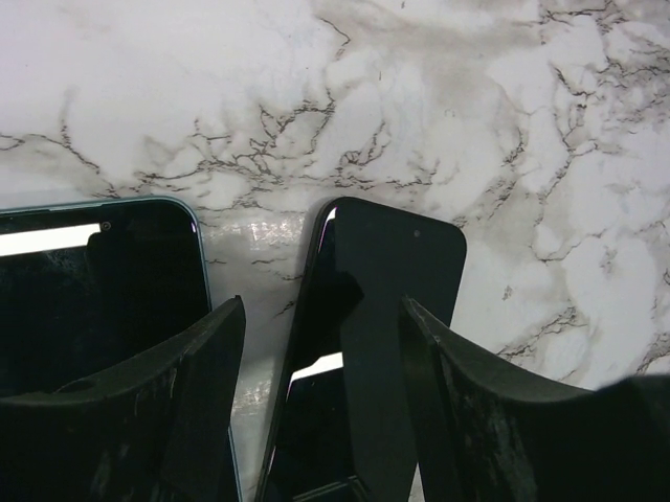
Please identify which of point (264, 241) and point (149, 218) is nearest the camera.
(A) point (149, 218)
(B) point (264, 241)
-> (A) point (149, 218)
Who's closer to the camera, point (481, 101) or point (634, 245)?
(A) point (634, 245)
(B) point (481, 101)
-> (B) point (481, 101)
Given 10 cm, is point (112, 431) nearer the camera than that?
(A) No
(B) Yes
-> (B) Yes
